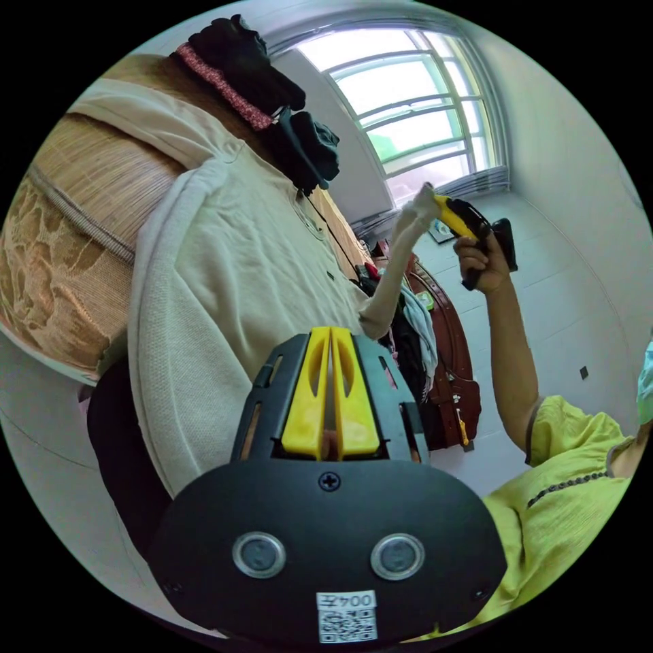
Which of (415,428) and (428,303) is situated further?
(428,303)

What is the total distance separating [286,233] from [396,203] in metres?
3.122

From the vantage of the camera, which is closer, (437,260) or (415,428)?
(415,428)

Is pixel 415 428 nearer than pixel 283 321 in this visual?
Yes

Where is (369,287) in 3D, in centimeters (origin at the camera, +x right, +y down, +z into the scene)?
(23.0, -25.5, 105.4)

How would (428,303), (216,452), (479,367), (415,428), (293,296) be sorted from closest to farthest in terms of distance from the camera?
1. (415,428)
2. (216,452)
3. (293,296)
4. (479,367)
5. (428,303)

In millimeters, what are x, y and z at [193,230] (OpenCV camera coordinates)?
(-155, -117, 169)

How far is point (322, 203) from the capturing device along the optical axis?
1.105 m

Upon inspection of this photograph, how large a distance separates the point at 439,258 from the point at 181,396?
2.818 meters

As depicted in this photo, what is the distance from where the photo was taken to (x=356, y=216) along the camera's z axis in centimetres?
267.0

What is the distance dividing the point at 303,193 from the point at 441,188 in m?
2.744

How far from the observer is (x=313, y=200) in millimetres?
884

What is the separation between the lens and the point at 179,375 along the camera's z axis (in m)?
0.113

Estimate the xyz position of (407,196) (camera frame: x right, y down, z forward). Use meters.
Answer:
(1.293, -2.224, 2.531)

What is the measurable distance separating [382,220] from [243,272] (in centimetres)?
310.0

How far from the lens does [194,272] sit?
0.163 metres

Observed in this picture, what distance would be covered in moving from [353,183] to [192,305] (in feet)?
9.664

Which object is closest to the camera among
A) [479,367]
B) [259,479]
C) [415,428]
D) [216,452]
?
[259,479]

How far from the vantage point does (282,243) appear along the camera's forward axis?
0.376m

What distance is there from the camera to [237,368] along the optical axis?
16.4cm

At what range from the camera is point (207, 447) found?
0.357 feet

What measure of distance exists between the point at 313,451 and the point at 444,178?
3.641 meters

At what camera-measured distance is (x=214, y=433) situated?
118mm
